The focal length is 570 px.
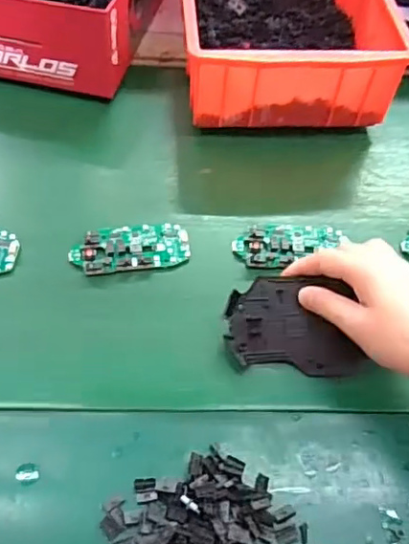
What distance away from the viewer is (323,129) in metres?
0.598

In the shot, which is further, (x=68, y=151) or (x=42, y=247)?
(x=68, y=151)

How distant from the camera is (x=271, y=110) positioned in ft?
1.836

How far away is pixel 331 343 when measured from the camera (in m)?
0.442

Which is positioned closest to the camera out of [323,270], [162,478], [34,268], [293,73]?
[162,478]

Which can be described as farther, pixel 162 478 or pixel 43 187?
pixel 43 187

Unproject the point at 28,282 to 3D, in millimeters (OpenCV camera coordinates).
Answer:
(-146, 9, 473)

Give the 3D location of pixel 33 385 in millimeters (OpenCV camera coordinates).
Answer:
(-146, 97, 481)

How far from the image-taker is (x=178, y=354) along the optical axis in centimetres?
47.5

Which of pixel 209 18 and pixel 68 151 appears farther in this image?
pixel 209 18

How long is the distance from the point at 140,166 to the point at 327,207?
18.0 centimetres

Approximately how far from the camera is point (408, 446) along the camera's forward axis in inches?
15.72

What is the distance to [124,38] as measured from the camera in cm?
58.4

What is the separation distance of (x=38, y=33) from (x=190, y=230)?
0.802 ft

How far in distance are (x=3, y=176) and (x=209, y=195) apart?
189mm

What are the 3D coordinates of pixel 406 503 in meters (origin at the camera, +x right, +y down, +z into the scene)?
(0.135, 0.154, 0.377)

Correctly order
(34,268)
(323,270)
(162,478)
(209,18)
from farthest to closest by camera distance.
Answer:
(209,18) → (34,268) → (323,270) → (162,478)

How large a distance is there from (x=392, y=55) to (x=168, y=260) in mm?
270

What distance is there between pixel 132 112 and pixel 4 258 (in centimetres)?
21.0

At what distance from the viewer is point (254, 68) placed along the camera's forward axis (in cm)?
52.4

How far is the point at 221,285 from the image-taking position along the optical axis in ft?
1.576

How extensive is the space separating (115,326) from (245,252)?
5.01 inches

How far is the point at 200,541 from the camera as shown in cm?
33.7
